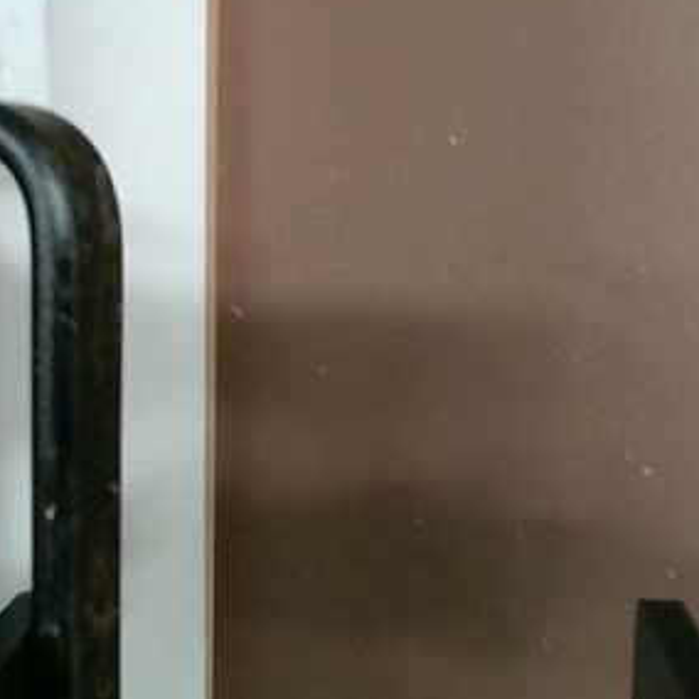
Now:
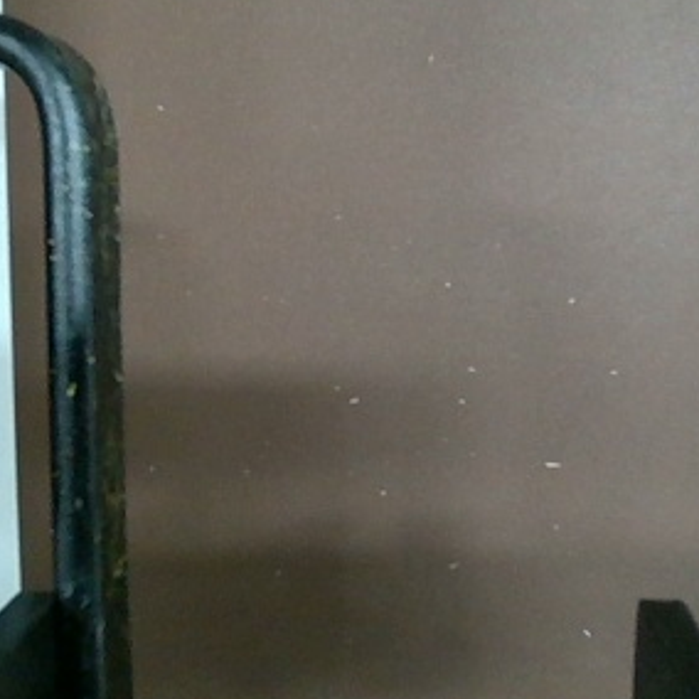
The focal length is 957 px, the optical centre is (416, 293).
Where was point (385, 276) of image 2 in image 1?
[693, 340]
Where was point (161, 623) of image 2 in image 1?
[418, 682]
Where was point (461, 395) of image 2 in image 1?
out of view
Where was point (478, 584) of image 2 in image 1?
out of view
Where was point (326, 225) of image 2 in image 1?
[629, 278]
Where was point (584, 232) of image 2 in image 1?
out of view
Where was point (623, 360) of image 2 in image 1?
out of view
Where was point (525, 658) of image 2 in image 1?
out of view
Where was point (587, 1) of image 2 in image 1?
out of view
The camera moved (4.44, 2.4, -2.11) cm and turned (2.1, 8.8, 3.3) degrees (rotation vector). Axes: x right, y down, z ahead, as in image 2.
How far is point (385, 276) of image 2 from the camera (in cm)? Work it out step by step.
In image 1: (693, 340)
Lens distortion: small
With the camera's turn undone = (693, 340) rotated by (-2.1, -8.8, -3.3) degrees = (543, 362)
Disparity in x = 543 - 385 = 158 px
Pixels from centre = 543 - 416 = 127 px
Depth = (focal length × move right - pixels from centre × move ahead) / disparity = (957 × 4.44 - 127 × (-2.11)) / 158 = (4249.08 - (-267.97)) / 158 = 4517.05 / 158 = 28.6 cm
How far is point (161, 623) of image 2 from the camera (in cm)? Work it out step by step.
In image 1: (418, 682)
Lens distortion: small
With the camera's turn undone = (418, 682) rotated by (-2.1, -8.8, -3.3) degrees = (293, 731)
Disparity in x = 293 - 161 = 132 px
Pixels from centre = 293 - 416 = -123 px
Depth = (focal length × move right - pixels from centre × move ahead) / disparity = (957 × 4.44 - (-123) × (-2.11)) / 132 = (4249.08 - 259.53) / 132 = 3989.55 / 132 = 30.2 cm
